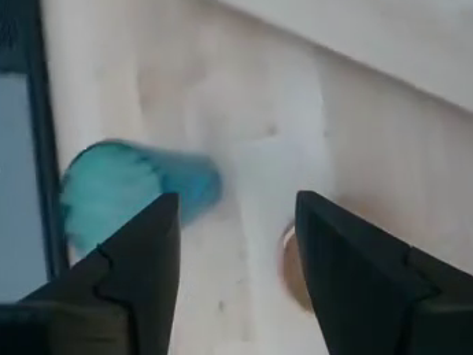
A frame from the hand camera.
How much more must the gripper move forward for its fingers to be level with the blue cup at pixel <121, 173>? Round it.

0.18 m

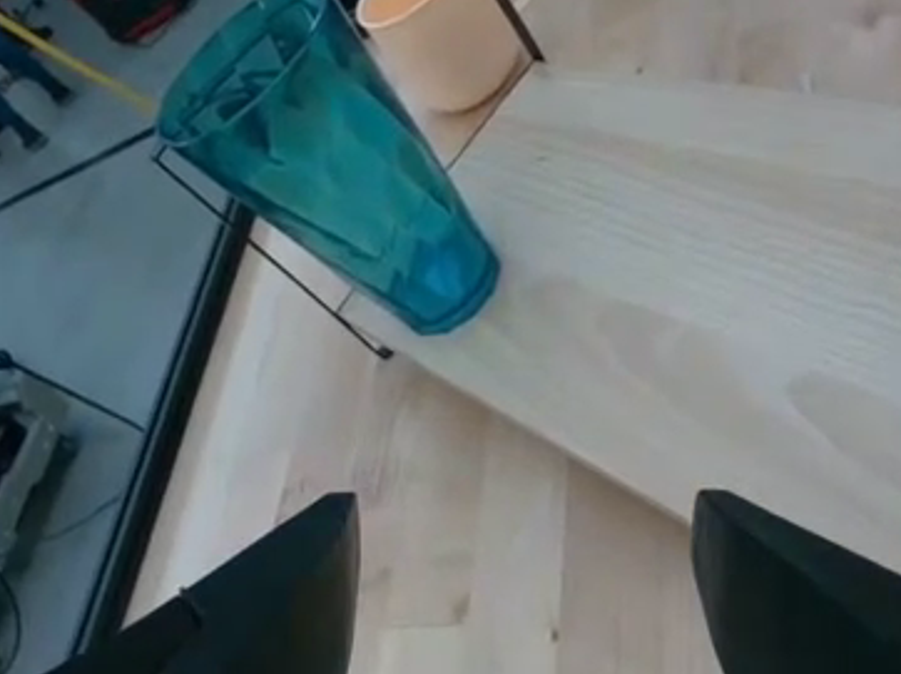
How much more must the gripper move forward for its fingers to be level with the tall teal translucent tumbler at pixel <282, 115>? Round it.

0.21 m

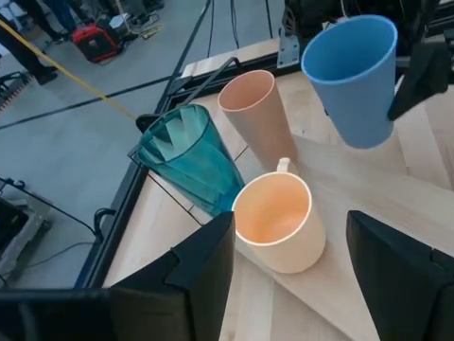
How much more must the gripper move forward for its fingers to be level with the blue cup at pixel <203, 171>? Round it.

0.21 m

